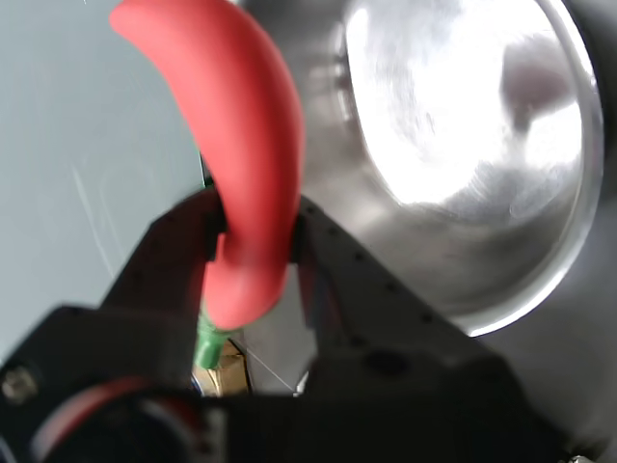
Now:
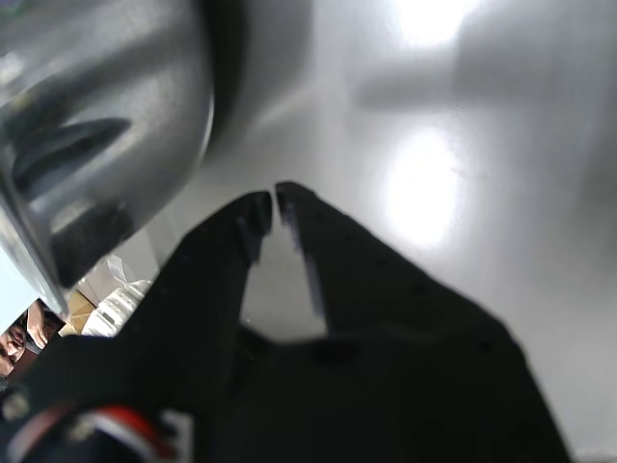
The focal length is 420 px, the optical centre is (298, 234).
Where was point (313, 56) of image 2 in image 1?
out of view
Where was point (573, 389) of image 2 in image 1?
out of view
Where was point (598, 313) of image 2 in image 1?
out of view
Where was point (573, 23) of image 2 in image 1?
out of view
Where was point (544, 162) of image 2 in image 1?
out of view
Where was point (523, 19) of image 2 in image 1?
out of view
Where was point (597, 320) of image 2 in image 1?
out of view
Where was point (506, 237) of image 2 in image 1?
out of view
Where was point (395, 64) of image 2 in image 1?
out of view
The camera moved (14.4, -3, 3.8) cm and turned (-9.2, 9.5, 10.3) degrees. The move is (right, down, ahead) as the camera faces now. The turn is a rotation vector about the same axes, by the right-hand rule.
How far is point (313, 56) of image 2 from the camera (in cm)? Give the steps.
Match in image 1: out of view, so can't triangulate
Estimated depth ≈ 12.9 cm
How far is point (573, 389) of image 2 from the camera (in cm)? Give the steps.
Match in image 1: out of view, so can't triangulate
Estimated depth ≈ 14.9 cm
